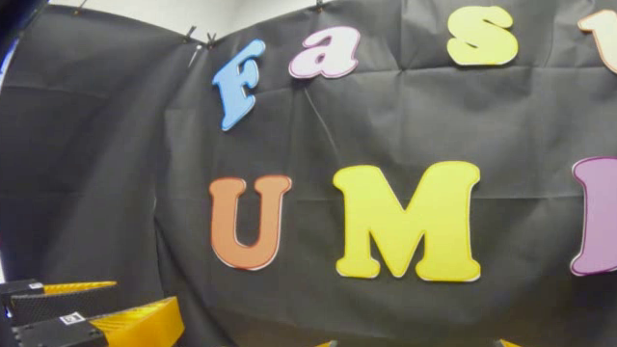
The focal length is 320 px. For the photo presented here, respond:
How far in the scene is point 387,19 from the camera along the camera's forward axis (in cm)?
92.8

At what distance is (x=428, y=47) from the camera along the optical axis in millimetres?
813

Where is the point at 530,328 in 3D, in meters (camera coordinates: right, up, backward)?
(0.497, -0.416, -0.496)

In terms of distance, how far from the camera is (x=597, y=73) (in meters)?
0.539

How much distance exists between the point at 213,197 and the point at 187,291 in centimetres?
38.0

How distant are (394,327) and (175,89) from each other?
1.265 meters

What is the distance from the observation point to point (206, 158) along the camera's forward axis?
1.078 m

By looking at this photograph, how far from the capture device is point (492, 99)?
681 mm

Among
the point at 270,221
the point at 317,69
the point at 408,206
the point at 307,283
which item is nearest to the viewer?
the point at 408,206

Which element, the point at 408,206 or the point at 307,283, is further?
the point at 307,283

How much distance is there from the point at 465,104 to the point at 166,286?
3.797ft

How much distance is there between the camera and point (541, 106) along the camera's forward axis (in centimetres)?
61.0

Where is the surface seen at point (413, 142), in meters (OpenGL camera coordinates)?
(0.256, 0.092, -0.735)

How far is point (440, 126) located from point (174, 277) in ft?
3.329

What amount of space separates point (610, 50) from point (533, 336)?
983mm

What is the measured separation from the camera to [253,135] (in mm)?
998

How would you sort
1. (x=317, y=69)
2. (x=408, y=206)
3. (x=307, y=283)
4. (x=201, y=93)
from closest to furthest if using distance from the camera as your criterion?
1. (x=408, y=206)
2. (x=307, y=283)
3. (x=317, y=69)
4. (x=201, y=93)

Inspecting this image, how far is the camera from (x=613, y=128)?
1.585 feet

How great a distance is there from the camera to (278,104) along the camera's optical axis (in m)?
0.996

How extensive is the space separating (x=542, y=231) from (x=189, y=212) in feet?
3.443

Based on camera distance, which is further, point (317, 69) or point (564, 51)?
point (317, 69)

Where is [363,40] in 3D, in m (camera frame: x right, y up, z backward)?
(0.145, 0.507, -0.945)
